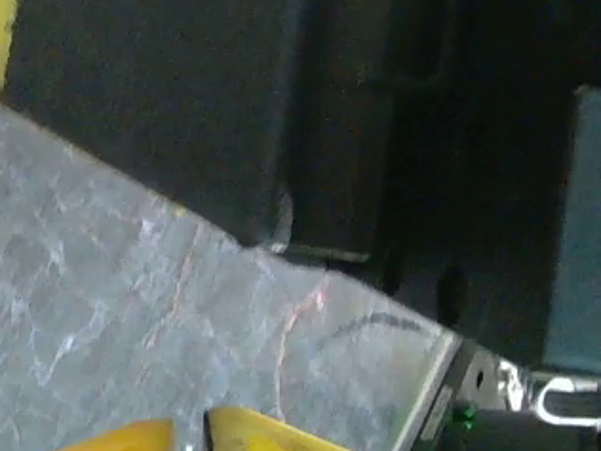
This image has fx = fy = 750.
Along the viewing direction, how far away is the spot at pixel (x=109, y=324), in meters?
~0.189 m
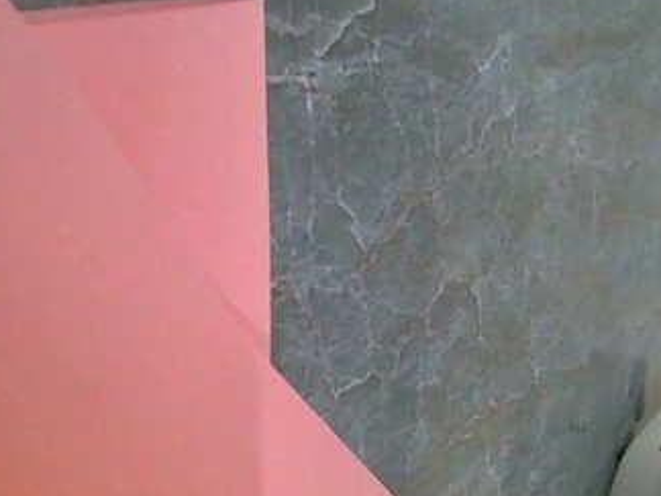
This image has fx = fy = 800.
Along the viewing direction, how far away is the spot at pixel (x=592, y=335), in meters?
~0.247 m
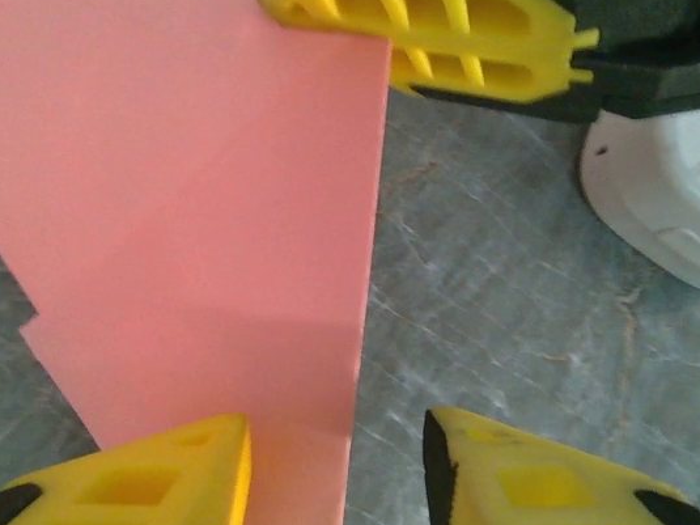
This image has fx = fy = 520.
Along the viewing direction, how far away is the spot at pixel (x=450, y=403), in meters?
~0.155 m
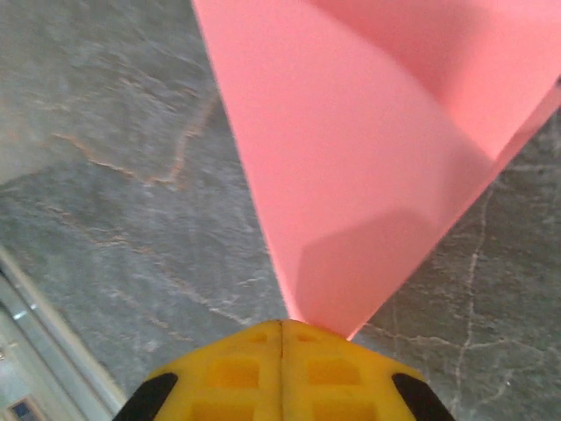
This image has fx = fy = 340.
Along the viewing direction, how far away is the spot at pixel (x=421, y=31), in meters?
~0.076 m
